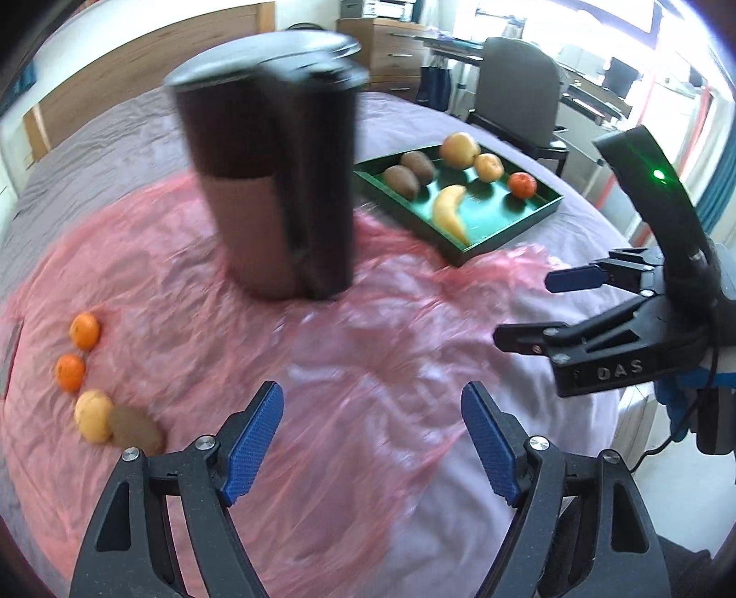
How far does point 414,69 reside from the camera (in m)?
1.353

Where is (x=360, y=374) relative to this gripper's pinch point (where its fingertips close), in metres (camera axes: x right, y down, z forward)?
(-0.006, 0.017, 0.095)

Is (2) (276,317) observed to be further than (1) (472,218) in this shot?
No

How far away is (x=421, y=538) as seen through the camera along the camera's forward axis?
156 mm

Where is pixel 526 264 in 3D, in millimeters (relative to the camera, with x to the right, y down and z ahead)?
(169, -49, 268)

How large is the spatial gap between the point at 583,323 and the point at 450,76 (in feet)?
6.347

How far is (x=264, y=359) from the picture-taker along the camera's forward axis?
22.3 centimetres

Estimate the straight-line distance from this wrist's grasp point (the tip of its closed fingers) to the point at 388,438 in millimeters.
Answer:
88

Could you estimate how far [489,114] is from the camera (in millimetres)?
935

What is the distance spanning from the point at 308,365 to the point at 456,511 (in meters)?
0.168

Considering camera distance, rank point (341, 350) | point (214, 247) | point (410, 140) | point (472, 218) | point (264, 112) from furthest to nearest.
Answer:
point (410, 140)
point (472, 218)
point (214, 247)
point (341, 350)
point (264, 112)

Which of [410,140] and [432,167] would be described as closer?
[432,167]

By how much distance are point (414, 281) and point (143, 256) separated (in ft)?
1.055

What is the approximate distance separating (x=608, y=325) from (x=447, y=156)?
1.282ft

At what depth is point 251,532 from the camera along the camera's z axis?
14.6cm

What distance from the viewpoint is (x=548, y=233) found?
1.116 feet

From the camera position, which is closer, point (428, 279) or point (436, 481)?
point (436, 481)

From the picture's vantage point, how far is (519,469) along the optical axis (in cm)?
6.0

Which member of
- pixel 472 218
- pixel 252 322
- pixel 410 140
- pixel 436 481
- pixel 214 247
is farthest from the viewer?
pixel 410 140

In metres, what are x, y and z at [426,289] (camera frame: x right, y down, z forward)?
(0.054, -0.020, 0.264)

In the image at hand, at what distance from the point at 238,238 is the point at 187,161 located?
1.318 feet

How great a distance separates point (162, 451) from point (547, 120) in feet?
4.456

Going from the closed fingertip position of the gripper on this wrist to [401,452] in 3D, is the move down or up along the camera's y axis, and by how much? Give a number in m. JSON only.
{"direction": "down", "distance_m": 0.069}

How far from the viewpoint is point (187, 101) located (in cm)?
9.7

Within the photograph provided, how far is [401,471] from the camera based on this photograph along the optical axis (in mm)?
179

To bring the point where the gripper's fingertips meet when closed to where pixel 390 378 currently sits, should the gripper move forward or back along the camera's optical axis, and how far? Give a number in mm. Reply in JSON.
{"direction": "forward", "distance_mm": 91}

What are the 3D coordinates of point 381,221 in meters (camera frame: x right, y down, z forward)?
(0.015, -0.108, 0.332)
